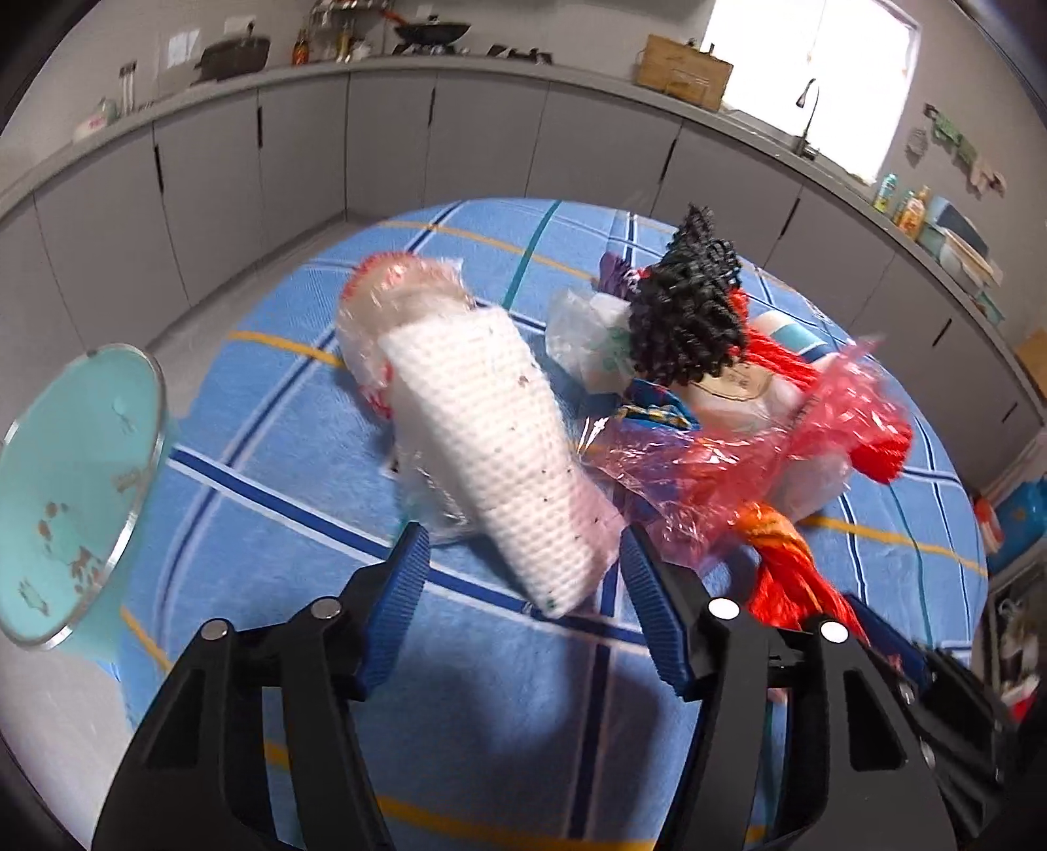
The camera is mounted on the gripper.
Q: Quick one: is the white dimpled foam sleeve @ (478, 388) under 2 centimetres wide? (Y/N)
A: N
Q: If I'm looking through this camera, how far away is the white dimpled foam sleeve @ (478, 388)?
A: 4.5 inches
